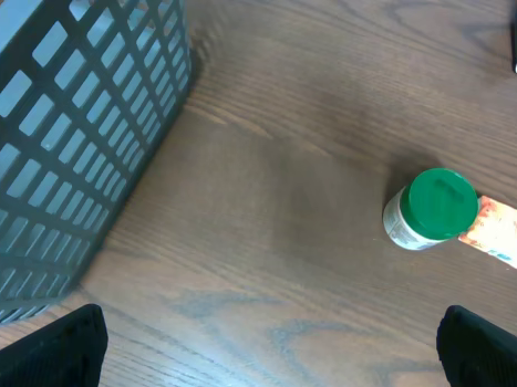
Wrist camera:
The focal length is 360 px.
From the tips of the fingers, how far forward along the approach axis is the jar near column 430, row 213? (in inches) 8.7 inches in the pointing direction.
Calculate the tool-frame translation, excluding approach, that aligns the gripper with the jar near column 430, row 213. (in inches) It's 5.8 inches to the right and 3.4 inches down.
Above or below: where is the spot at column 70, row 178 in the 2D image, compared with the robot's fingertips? In the 2D image, the spot at column 70, row 178 is above the robot's fingertips.
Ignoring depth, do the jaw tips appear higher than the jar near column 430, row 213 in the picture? No.
